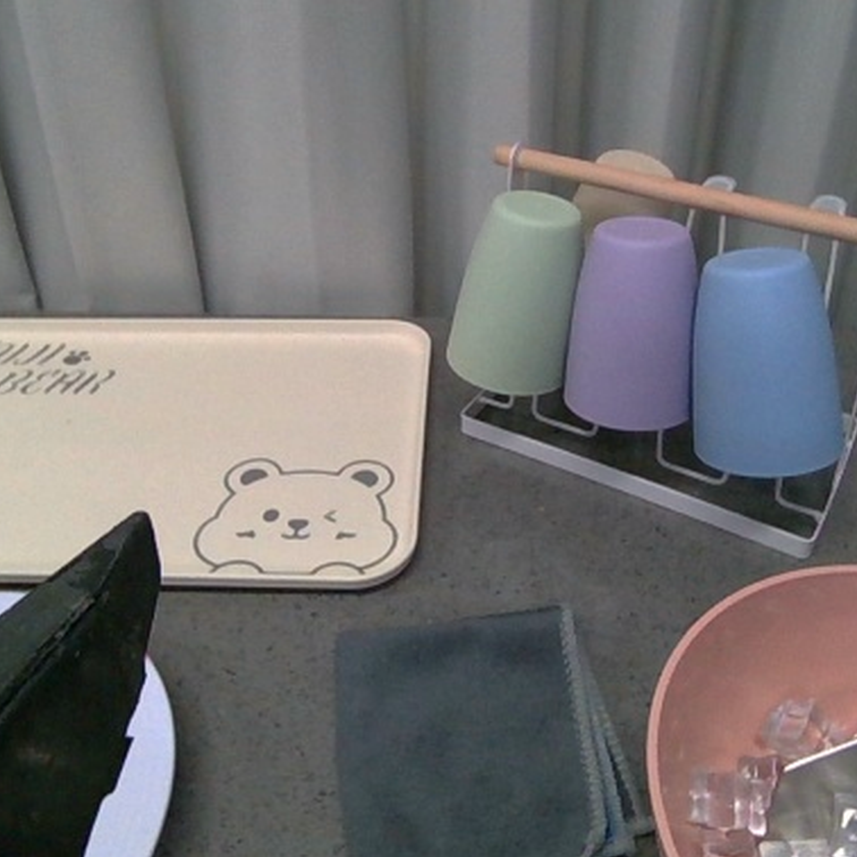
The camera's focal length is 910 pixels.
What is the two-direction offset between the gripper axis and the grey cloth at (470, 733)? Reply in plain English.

To line the gripper up with the grey cloth at (470, 733) in its own frame, it should move 6 millimeters to the right and 289 millimeters down.

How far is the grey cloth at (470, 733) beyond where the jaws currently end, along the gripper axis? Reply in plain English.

Ignoring sideways offset, the grey cloth at (470, 733) is ahead of the fingertips along the gripper's axis by 184 millimeters.

